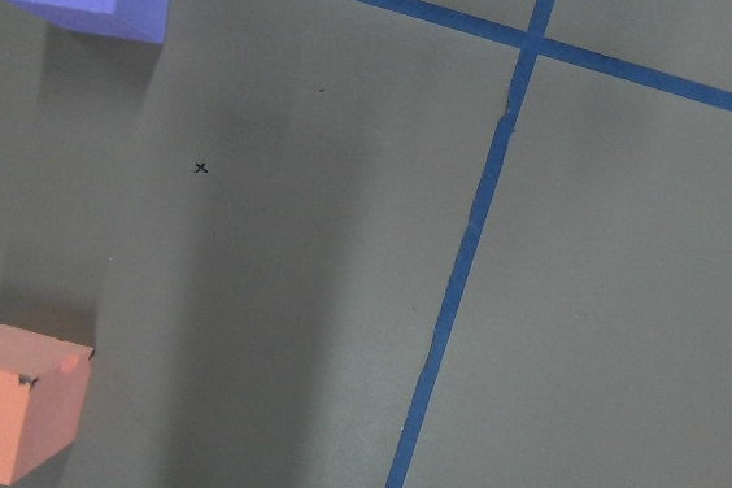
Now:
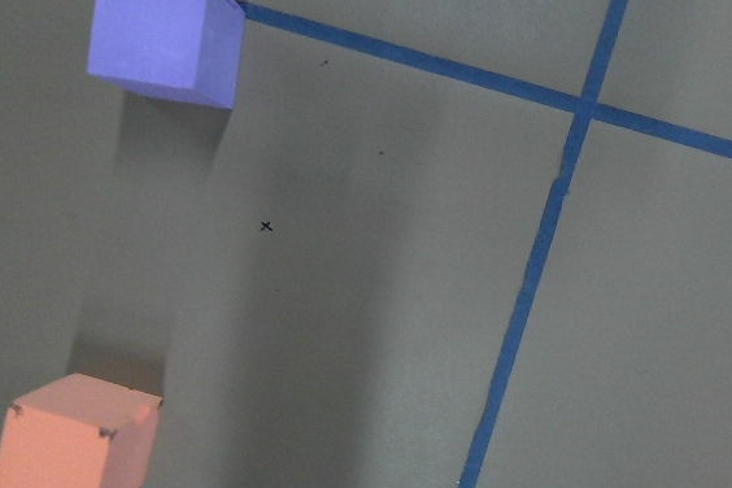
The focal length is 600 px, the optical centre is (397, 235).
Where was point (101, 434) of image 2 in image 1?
[21, 381]
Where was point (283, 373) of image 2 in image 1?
[221, 321]
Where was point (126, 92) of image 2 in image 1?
[49, 27]
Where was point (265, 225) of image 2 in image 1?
[200, 166]
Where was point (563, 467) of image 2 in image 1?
[510, 414]
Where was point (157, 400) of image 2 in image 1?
[88, 350]
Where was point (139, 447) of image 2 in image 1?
[68, 398]
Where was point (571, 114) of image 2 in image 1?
[518, 50]
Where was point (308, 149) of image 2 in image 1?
[244, 87]
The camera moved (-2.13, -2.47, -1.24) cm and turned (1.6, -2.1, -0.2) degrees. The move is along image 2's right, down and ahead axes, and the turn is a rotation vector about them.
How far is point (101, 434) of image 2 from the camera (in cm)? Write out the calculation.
In image 1: (21, 381)
Lens distortion: small
With the camera's turn undone = (21, 381) rotated by (-1.6, 2.1, 0.2) degrees = (48, 394)
Parallax in x = 48 − 101 = -53 px
Pixels from centre = 48 − 397 = -349 px
Depth = (focal length × move right − pixels from centre × move ahead) ÷ parallax = (600 × (-2.13) − (-349) × (-1.24)) ÷ (-53) = (-1278 − 432.76) ÷ (-53) = -1710.76 ÷ (-53) = 32.3 cm
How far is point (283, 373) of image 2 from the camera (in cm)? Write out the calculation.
In image 1: (221, 321)
Lens distortion: small
With the camera's turn undone = (221, 321) rotated by (-1.6, 2.1, 0.2) degrees = (244, 337)
Parallax in x = 244 − 283 = -39 px
Pixels from centre = 244 − 397 = -153 px
Depth = (focal length × move right − pixels from centre × move ahead) ÷ parallax = (600 × (-2.13) − (-153) × (-1.24)) ÷ (-39) = (-1278 − 189.72) ÷ (-39) = -1467.72 ÷ (-39) = 37.6 cm
